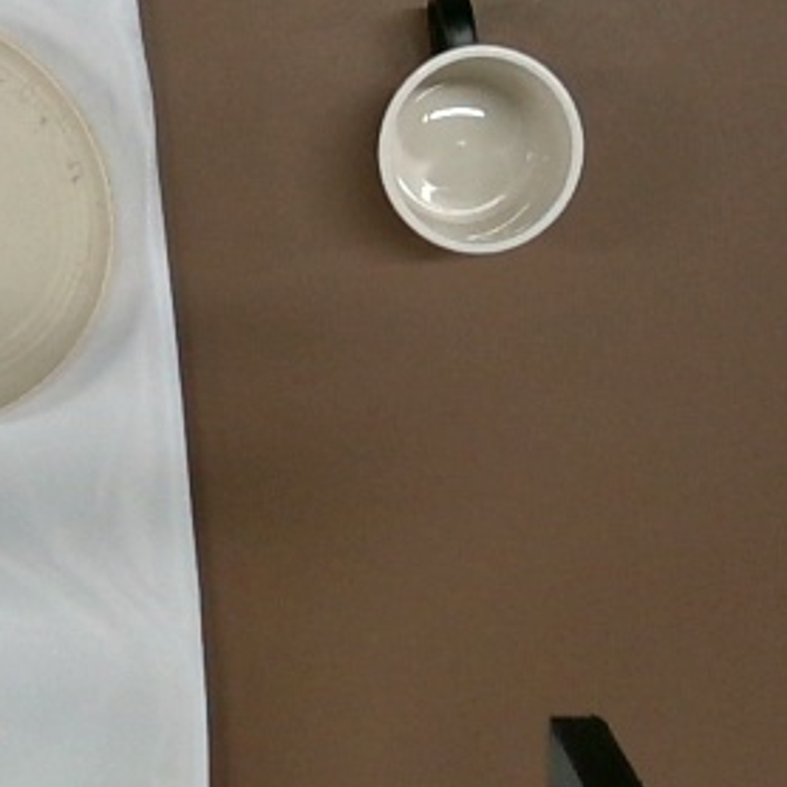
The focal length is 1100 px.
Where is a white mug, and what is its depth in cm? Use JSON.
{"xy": [482, 145], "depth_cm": 58.5}
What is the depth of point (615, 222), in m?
0.60
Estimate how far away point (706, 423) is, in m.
0.62
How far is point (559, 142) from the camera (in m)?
0.54
